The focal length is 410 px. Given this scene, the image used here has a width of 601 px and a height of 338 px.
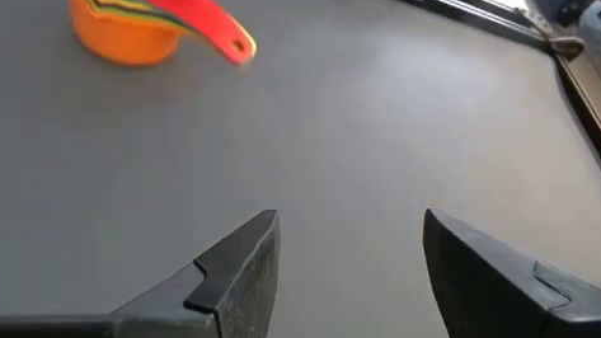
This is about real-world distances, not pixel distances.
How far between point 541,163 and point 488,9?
30.0 cm

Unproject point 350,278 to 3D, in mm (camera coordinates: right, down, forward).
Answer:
(36, 80, 302)

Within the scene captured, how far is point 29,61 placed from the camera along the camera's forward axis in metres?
0.31

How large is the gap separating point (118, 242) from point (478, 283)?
23.5cm

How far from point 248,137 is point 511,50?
482mm

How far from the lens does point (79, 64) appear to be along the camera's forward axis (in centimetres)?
32.1

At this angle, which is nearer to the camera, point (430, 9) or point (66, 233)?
point (66, 233)

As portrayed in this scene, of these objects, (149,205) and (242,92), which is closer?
(149,205)

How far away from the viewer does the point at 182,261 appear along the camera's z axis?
26.7 centimetres

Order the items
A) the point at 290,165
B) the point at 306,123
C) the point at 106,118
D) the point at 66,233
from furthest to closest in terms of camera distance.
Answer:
1. the point at 306,123
2. the point at 290,165
3. the point at 106,118
4. the point at 66,233

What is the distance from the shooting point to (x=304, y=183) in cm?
33.5

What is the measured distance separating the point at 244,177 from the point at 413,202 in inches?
6.00

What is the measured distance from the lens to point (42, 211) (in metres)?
0.25

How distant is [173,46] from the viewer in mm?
340

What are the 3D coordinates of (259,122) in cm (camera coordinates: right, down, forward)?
(-3.4, -3.9, 35.3)

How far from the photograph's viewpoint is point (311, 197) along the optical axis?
329 mm

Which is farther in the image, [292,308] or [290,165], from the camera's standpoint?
[290,165]

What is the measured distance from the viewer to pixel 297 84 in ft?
1.30

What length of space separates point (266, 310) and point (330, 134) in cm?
29.3

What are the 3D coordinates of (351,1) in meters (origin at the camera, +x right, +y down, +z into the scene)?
(0.065, -0.211, 0.519)

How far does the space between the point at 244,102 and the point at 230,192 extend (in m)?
0.09

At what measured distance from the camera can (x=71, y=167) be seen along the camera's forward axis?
10.84 inches

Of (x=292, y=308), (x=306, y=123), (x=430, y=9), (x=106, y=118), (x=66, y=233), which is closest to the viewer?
(x=66, y=233)
